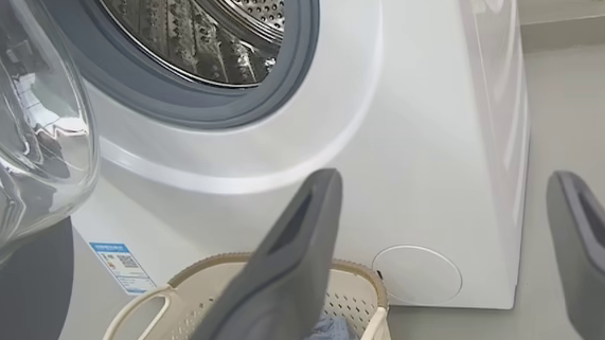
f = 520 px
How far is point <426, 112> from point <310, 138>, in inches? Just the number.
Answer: 5.6
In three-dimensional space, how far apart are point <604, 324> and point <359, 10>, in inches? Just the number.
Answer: 16.6
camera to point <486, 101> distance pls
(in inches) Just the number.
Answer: 18.6
